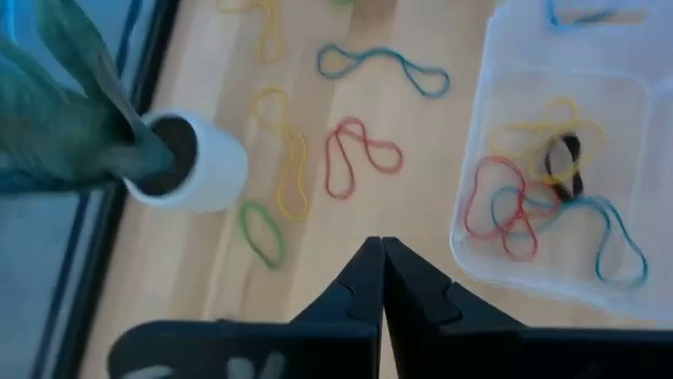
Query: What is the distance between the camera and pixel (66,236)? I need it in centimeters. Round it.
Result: 42cm
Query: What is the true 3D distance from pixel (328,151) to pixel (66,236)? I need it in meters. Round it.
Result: 0.35m
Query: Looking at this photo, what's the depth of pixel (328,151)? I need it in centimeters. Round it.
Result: 34cm
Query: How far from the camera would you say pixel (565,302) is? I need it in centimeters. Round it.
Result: 26cm
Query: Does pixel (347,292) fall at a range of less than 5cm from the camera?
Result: no
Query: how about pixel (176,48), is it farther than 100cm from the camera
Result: no
